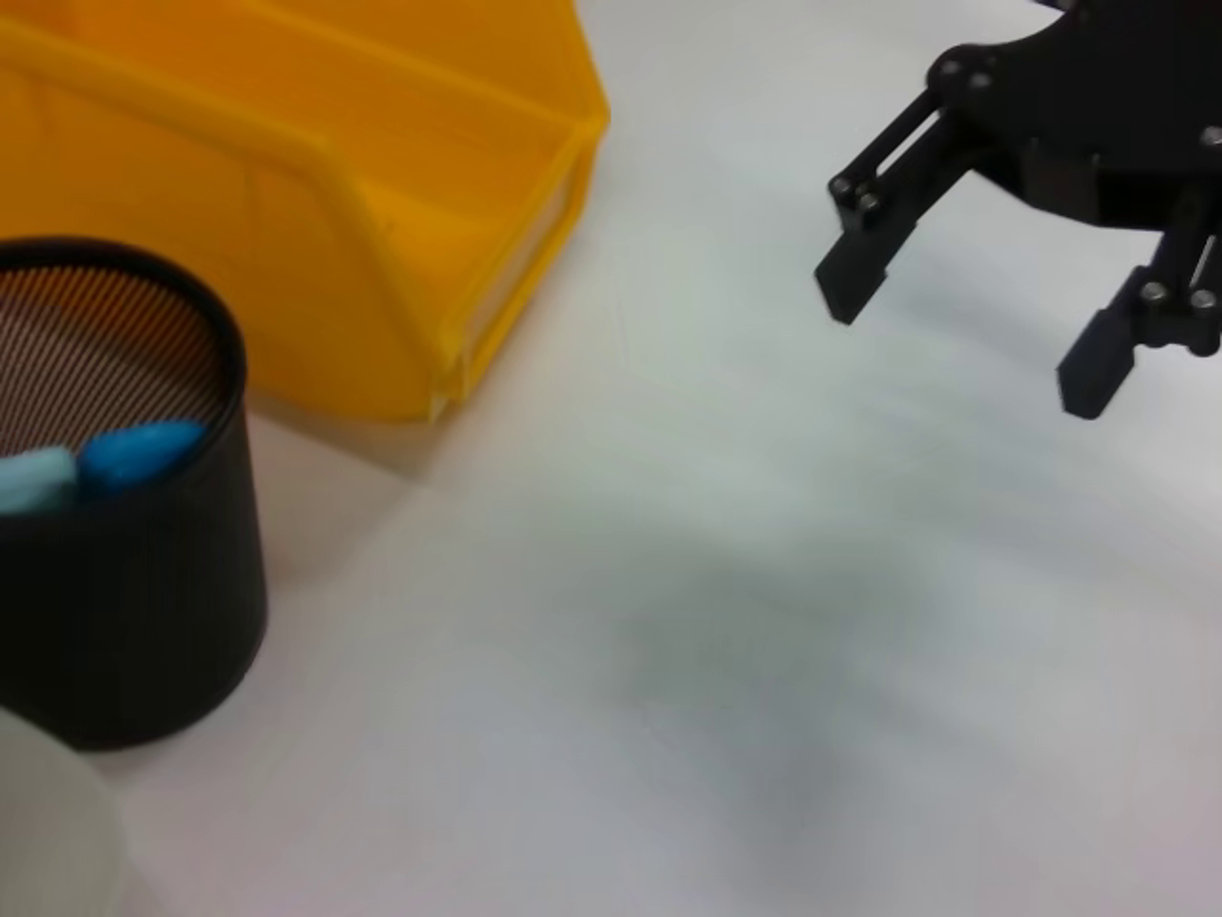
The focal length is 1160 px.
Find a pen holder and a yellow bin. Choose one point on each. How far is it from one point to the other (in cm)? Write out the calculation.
Pen holder: at (134, 606), depth ≈ 26.0 cm
Yellow bin: at (388, 276), depth ≈ 30.8 cm
Offset across the image ≈ 9.4 cm
Depth offset = 30.8 - 26.0 = 4.8 cm
Total distance = √(offset across the image² + depth offset²) = √(9.4² + 4.8²) = 10.6 cm
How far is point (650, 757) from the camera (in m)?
0.32
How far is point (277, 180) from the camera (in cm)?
29.7
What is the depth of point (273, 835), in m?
0.29
